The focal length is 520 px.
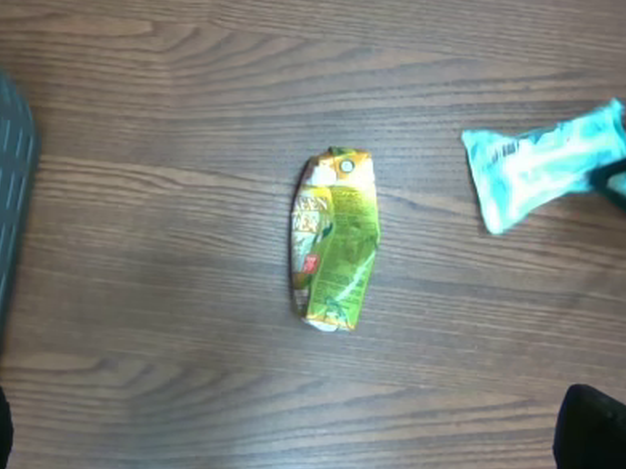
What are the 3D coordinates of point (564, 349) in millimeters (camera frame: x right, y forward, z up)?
(211, 455, -97)

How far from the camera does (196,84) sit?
43.2 cm

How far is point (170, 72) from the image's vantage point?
0.430m

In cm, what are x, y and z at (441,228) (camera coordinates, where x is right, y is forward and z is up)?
(10.7, 44.8, 0.5)

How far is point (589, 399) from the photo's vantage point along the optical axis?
0.284ft

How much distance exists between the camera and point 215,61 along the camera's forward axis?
0.434 m

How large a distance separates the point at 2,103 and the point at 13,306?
0.587 feet

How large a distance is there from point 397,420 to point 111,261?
27.2 cm

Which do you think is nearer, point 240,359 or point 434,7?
point 240,359

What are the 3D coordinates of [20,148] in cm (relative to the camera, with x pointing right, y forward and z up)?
(-21.3, 36.1, 6.3)

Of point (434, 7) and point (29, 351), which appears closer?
point (29, 351)

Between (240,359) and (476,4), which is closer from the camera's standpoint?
(240,359)

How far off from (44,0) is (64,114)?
3.94 inches

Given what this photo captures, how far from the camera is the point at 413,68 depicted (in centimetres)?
45.1

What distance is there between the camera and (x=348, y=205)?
15.07 inches

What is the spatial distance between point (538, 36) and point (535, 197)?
14.3 centimetres

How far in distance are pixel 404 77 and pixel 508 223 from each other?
0.152 m

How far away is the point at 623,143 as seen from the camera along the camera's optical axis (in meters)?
0.448

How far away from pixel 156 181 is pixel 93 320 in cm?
12.6

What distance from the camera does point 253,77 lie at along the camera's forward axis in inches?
17.21

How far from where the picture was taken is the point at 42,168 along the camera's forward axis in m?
0.417
